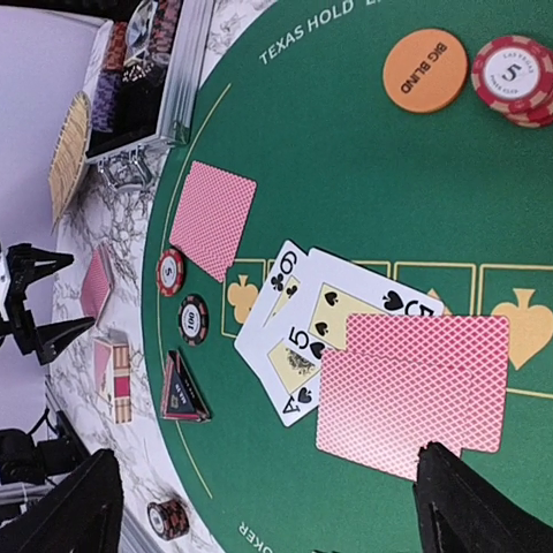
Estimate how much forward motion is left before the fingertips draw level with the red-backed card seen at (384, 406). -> Approx. 81 mm.
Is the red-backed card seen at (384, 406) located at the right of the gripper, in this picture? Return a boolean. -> True
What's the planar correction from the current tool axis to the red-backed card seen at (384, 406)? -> Right 61 mm / down 59 mm.
